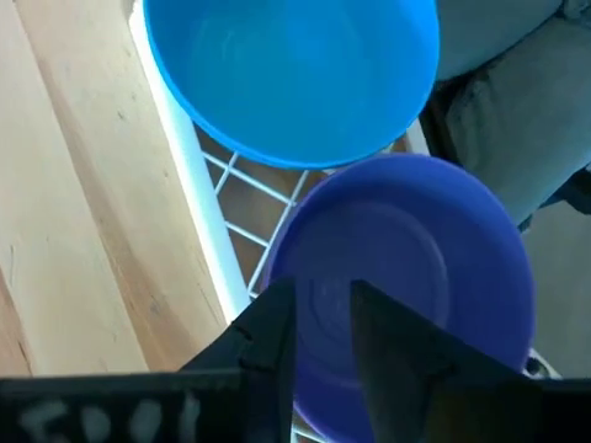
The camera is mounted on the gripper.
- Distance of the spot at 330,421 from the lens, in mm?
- 152 mm.
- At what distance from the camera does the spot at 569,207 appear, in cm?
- 128 cm.
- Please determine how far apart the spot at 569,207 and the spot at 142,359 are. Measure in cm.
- 145 cm.
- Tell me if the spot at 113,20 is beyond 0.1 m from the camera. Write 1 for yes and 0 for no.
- 1
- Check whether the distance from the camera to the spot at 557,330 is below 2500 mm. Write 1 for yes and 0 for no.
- 1
